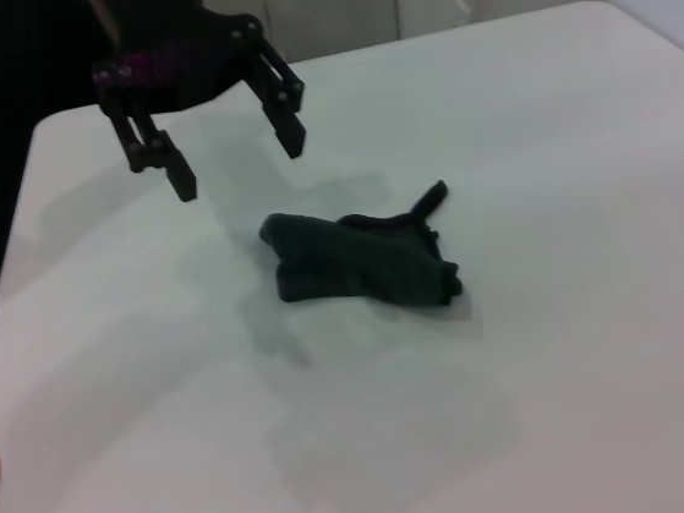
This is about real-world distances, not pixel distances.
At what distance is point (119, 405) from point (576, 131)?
402mm

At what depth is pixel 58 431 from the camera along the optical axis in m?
0.407

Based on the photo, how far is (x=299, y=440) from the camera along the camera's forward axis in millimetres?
387

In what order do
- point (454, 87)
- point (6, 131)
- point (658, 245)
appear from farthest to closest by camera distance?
point (6, 131) > point (454, 87) > point (658, 245)

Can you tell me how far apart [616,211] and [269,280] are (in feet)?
0.789

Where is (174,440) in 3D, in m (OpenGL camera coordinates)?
(-0.089, -0.097, -0.395)

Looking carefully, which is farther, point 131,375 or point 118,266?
point 118,266

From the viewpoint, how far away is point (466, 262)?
483 mm

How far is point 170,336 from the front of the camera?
1.495ft

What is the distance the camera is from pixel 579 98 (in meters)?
0.633

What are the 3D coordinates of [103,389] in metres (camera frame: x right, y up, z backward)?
(-0.137, -0.077, -0.427)

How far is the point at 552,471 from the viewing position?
1.182ft

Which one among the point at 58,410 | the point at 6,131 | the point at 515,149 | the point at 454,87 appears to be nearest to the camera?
the point at 58,410

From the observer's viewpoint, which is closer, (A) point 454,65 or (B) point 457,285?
(B) point 457,285

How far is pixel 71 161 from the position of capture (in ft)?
2.078

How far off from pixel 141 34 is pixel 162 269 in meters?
0.183

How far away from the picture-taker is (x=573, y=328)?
0.431 meters

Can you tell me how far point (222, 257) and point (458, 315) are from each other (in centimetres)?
17.0

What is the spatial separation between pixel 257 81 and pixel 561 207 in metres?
0.243

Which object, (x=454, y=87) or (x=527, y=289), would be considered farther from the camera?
(x=454, y=87)

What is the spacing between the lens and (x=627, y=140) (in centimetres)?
57.7

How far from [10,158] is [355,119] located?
2.602 ft

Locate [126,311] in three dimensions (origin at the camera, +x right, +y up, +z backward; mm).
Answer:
(-139, -35, -478)
